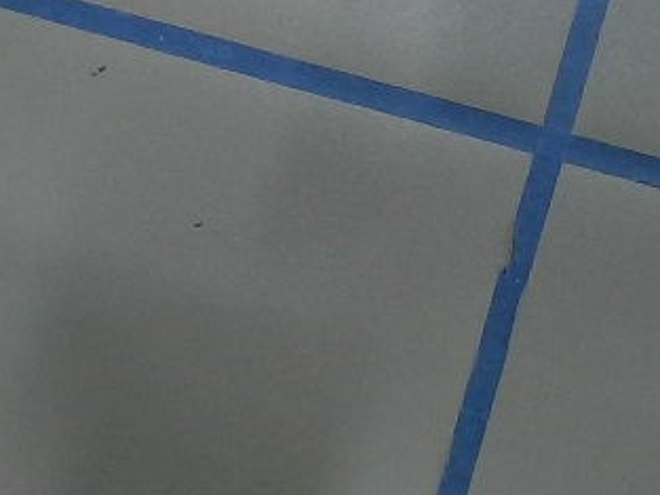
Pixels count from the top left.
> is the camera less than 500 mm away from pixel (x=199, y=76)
yep
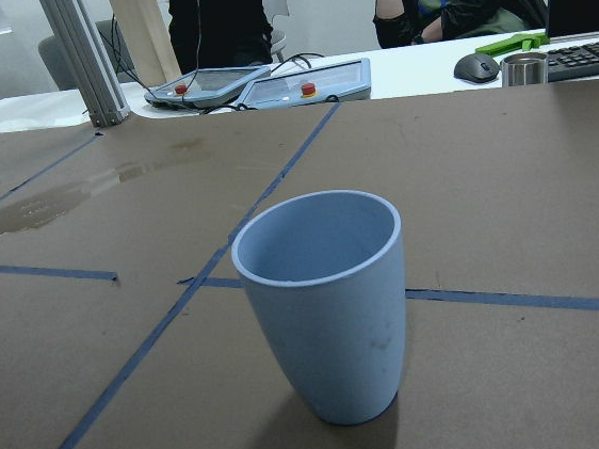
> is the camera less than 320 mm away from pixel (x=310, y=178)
nope
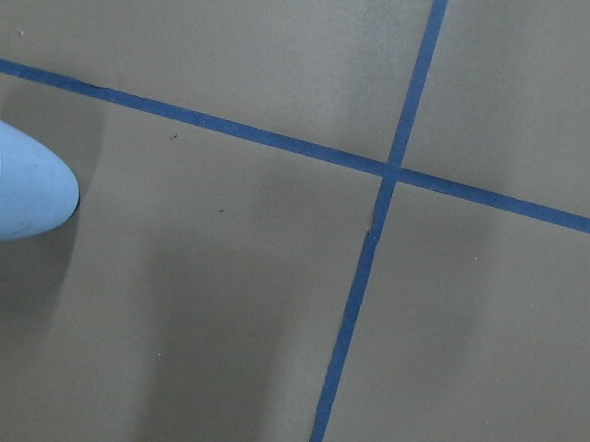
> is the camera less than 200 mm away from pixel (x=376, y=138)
nope
